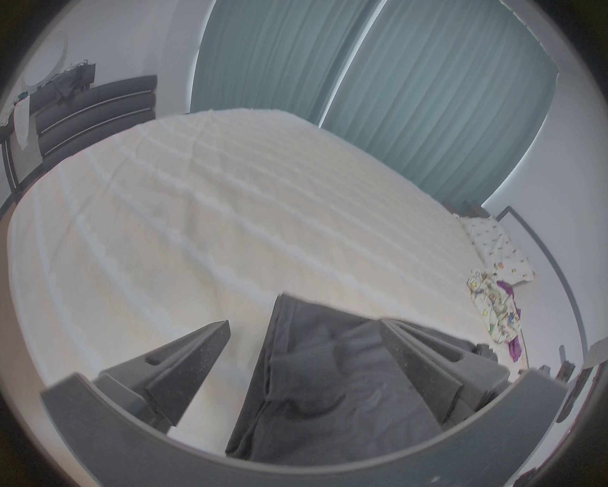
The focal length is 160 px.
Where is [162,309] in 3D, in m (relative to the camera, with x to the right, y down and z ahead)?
(-0.131, 0.061, 0.117)

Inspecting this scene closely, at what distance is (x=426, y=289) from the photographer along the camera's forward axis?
0.290 meters

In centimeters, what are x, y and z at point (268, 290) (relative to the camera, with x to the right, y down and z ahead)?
(-3.8, 5.1, 17.4)

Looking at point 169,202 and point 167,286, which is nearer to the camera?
point 167,286

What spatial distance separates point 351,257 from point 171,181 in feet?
1.050

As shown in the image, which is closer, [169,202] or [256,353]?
[256,353]

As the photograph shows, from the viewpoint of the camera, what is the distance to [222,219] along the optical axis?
0.686 feet

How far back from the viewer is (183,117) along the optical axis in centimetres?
39.0

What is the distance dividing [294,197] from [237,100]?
172.2 centimetres

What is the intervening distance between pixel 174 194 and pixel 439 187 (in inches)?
73.80

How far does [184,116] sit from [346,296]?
715 millimetres

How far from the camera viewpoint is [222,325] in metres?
0.086

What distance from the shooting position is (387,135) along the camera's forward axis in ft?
3.686

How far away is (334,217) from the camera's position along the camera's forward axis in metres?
0.313

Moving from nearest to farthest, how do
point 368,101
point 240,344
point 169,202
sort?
1. point 240,344
2. point 169,202
3. point 368,101

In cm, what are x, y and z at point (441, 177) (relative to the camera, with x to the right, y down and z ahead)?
(127.9, -61.5, 117.6)

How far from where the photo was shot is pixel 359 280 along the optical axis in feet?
0.767

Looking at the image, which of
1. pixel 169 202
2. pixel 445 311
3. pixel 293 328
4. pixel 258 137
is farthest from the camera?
pixel 258 137

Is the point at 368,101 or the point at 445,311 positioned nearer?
the point at 445,311

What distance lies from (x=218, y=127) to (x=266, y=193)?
1.205 ft

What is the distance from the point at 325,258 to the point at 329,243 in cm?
3.4

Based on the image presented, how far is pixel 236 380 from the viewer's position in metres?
0.107

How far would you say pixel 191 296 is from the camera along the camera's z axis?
0.446 feet
